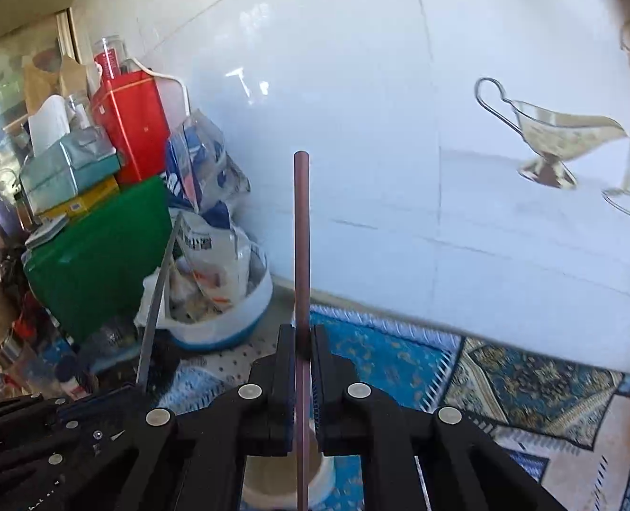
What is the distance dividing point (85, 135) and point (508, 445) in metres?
0.71

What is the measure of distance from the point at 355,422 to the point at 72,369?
462mm

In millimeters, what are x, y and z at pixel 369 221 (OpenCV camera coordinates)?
(58, -36, 306)

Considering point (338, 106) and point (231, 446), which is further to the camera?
point (338, 106)

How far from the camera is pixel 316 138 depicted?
0.928ft

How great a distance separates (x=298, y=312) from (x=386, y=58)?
0.21m

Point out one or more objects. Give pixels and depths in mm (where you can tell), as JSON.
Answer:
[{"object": "patterned rug", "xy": [519, 375], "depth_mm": 257}, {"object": "cream cup", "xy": [287, 480], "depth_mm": 192}, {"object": "brown chopstick", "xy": [301, 243]}]

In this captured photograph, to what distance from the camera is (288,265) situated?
43.5 centimetres

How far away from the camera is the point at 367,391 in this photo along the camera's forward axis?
76 millimetres

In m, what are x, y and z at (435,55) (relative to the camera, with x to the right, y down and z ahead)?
(0.094, -0.152, 0.171)

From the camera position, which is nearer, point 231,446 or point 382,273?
point 231,446

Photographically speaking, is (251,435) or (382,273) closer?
(251,435)

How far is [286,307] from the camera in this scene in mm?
453

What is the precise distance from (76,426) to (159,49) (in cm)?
47.9

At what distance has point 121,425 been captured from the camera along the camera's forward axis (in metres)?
0.10

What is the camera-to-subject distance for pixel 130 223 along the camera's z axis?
389 mm

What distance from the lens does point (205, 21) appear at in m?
0.25

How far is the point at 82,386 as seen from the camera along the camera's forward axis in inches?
11.56
